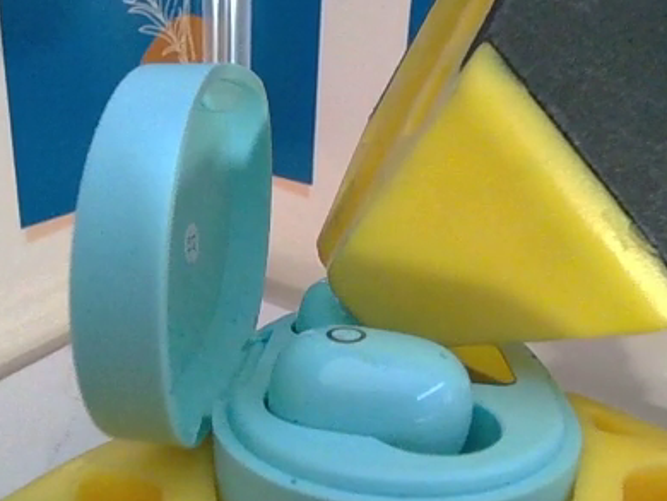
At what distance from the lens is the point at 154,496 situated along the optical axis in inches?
2.72

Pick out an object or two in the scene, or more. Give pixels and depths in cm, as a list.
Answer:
- light blue charging case (387,498): 5.8 cm

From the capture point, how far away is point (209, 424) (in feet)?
0.235

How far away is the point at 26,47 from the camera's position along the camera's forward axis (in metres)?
0.610

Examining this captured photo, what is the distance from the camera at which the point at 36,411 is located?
619 mm

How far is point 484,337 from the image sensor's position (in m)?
0.078

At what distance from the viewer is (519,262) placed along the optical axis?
0.229 ft

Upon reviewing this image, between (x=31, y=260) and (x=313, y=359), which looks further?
(x=31, y=260)

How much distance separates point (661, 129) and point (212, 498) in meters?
0.055

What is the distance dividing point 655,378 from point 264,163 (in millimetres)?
677

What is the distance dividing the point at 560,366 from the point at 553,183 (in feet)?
2.322

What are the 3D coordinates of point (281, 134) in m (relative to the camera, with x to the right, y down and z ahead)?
(-0.063, -0.143, 0.821)

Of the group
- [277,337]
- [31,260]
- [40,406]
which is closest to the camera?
[277,337]

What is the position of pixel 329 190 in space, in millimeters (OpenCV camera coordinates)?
(-4, -73, 814)

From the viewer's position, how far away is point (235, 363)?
3.32 inches

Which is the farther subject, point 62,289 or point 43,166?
point 62,289

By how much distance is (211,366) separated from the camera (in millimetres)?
80

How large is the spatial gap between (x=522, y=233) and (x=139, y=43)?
724 millimetres
